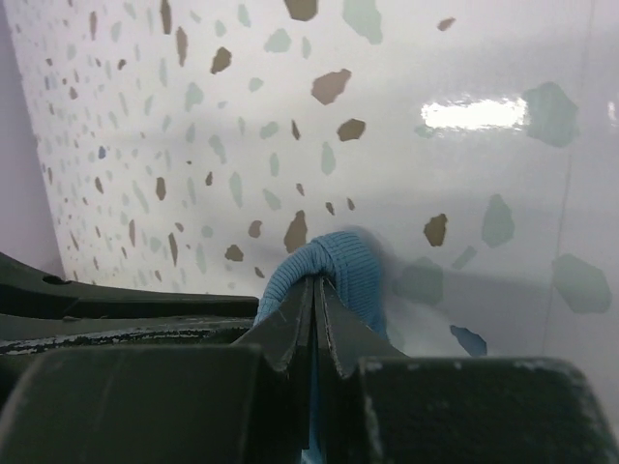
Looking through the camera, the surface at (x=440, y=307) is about 0.143 m away.
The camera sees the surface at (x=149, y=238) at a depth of 0.309 m.
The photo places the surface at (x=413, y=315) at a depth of 0.152 m.
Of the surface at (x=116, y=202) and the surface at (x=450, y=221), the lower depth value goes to the surface at (x=450, y=221).
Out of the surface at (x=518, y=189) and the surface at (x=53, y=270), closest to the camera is the surface at (x=518, y=189).
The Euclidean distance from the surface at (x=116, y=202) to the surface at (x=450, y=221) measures 0.311 m.
